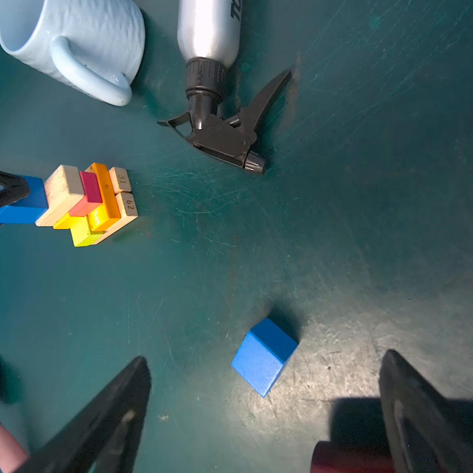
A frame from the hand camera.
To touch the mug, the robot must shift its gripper 14.6 cm left, 11.1 cm up and 20.1 cm forward.
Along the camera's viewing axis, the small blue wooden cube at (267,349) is 17.2 cm out.
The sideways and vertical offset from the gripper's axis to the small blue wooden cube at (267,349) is 0.8 cm right and 6.1 cm down.
